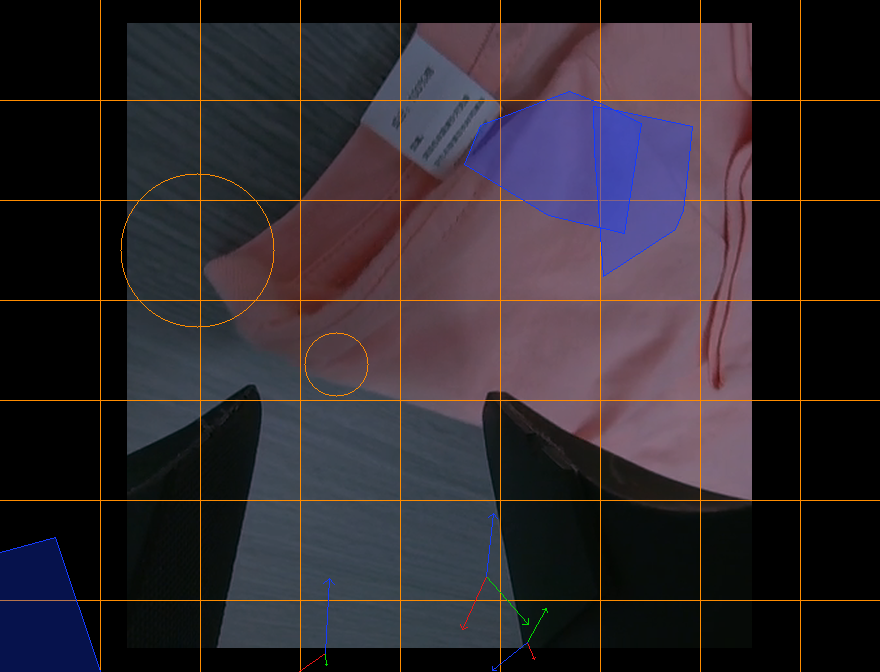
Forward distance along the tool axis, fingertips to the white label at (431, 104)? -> 5.0 cm
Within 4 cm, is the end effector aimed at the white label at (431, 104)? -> no
